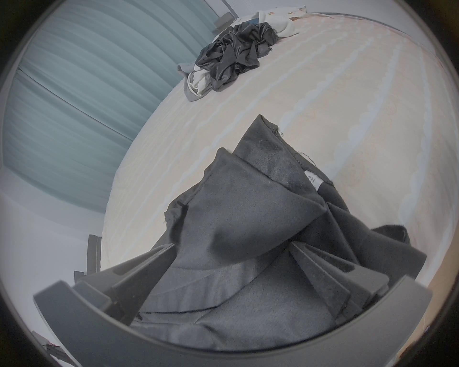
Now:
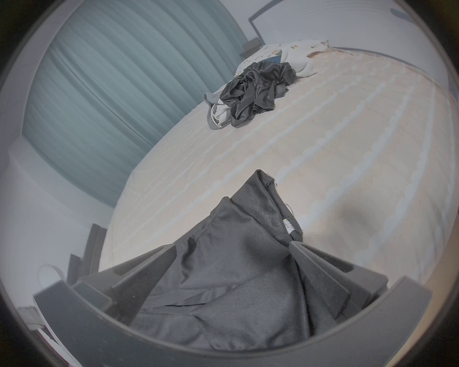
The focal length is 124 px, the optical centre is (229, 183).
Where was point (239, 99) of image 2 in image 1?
[217, 60]
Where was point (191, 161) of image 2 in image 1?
[171, 138]
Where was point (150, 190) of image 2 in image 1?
[133, 182]
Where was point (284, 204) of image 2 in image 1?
[299, 153]
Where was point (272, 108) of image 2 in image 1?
[257, 65]
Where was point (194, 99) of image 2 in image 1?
[169, 84]
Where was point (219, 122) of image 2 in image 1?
[198, 90]
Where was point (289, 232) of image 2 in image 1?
[316, 186]
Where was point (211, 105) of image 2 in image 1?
[186, 74]
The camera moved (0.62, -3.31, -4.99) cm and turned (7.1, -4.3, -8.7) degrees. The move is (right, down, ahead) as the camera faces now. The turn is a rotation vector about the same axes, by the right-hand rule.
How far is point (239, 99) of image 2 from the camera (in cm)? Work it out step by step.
Match in image 1: (217, 60)
Lens distortion: too large to triangulate
Estimated depth ≈ 32.0 cm
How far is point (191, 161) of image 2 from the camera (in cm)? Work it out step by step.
Match in image 1: (171, 138)
Lens distortion: too large to triangulate
Estimated depth ≈ 38.9 cm
